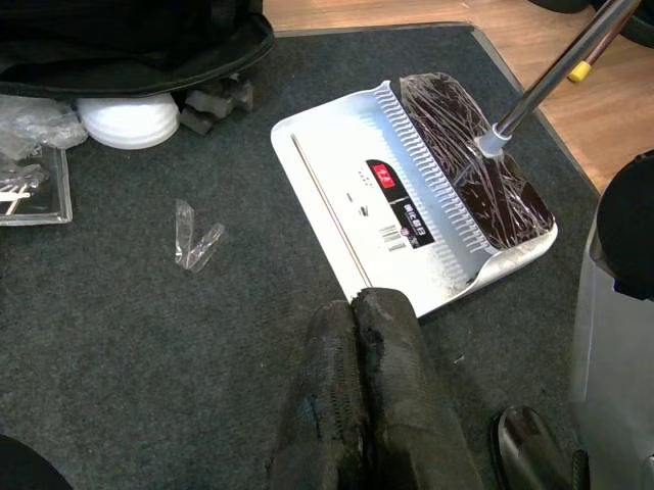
the metal pole seen at (552, 77) distance from viewpoint: 349 mm.
z offset the spot at (358, 25) from the spot at (516, 236): 200 mm.
true distance the metal pole seen at (552, 77) to the spot at (582, 116): 340 mm.
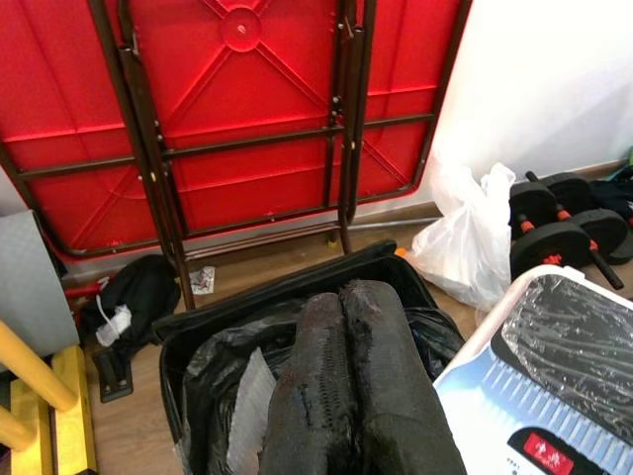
the open black bin seen at (298, 287) distance from viewpoint: 681 mm.
z offset the spot at (206, 383) from the spot at (562, 324): 268 mm.
true distance the open black bin seen at (298, 287) to the spot at (443, 382): 350 mm.
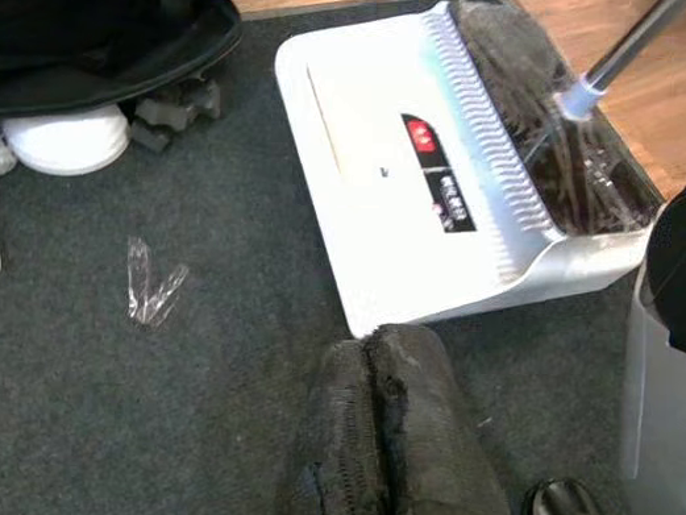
the black brush seen at (547, 124) distance from viewpoint: 397 mm.
true distance the black brush seen at (547, 124) to the white dustpan seen at (386, 178): 127 mm.
